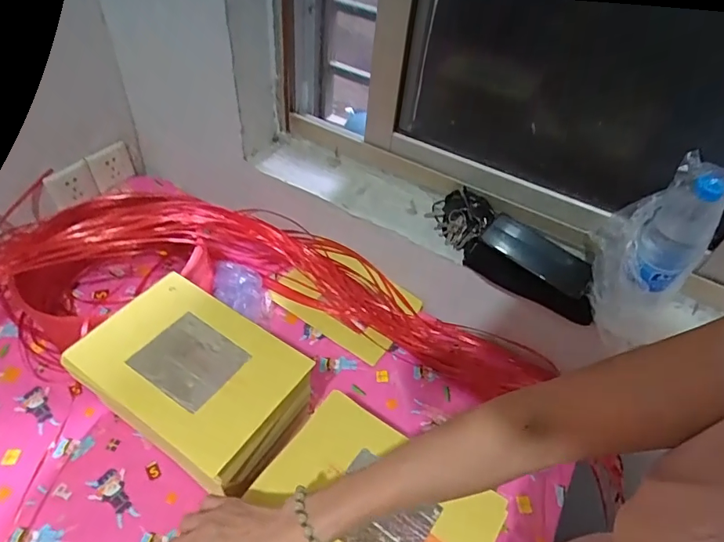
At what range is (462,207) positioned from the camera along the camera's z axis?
0.743m

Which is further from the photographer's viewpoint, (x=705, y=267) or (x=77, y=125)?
(x=77, y=125)

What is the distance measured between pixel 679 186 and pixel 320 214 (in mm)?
534

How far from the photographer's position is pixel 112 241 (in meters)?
0.670

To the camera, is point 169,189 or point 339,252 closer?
point 339,252

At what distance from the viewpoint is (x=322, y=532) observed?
378 millimetres

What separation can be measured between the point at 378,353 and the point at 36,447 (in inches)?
19.13

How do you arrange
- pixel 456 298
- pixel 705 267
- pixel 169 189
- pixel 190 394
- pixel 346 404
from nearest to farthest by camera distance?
pixel 190 394, pixel 346 404, pixel 705 267, pixel 456 298, pixel 169 189

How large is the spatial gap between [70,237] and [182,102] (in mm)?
360

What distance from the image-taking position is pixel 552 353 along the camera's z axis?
763 millimetres

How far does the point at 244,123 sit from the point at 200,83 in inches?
4.30

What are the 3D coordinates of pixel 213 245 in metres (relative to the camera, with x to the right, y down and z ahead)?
(-0.239, -0.041, 0.757)

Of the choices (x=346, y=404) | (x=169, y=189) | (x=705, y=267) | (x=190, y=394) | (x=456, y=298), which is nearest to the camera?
(x=190, y=394)

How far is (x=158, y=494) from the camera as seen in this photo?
1.942 feet

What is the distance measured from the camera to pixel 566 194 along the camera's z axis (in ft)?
2.255

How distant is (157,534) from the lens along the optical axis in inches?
22.12

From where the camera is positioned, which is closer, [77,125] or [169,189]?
[77,125]

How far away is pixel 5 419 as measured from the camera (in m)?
0.642

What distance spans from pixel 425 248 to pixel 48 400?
592 mm

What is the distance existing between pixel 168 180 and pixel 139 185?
0.060 meters

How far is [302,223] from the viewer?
88.3cm

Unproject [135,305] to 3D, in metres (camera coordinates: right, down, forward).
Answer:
(-0.274, 0.042, 0.569)

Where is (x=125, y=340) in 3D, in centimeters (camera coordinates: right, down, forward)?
(-27.2, 8.0, 54.0)
